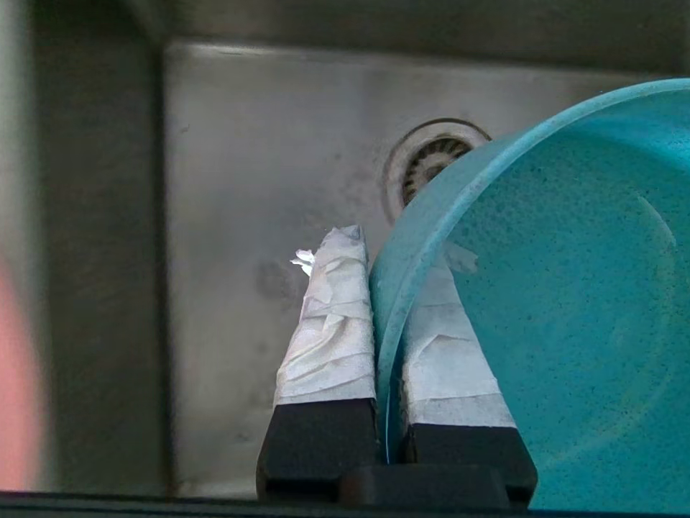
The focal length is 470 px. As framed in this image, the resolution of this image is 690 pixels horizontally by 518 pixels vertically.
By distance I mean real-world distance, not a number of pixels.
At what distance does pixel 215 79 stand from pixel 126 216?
0.491 ft

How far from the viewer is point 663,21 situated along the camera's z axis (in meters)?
0.34

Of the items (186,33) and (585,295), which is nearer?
(585,295)

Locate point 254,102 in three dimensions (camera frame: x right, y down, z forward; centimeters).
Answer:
(-7.3, -12.5, 37.3)

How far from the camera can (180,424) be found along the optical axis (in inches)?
15.54

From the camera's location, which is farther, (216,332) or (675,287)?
(216,332)

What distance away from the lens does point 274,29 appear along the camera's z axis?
344 mm

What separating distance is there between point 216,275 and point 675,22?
0.39 metres

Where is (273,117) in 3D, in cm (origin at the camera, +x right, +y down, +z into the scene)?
(-5.8, -11.4, 37.8)

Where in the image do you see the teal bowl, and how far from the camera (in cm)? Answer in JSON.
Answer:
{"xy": [591, 301], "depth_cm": 15.3}

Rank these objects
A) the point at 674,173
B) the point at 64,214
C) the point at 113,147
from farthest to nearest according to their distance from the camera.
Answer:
the point at 113,147
the point at 64,214
the point at 674,173

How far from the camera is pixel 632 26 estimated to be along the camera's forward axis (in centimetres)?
34.9

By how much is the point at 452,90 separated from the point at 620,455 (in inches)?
13.03

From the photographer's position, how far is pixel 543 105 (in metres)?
0.43

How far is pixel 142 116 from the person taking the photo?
30.6 cm

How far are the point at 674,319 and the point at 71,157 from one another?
0.786 feet

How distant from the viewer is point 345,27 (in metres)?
0.34

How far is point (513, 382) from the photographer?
153 millimetres
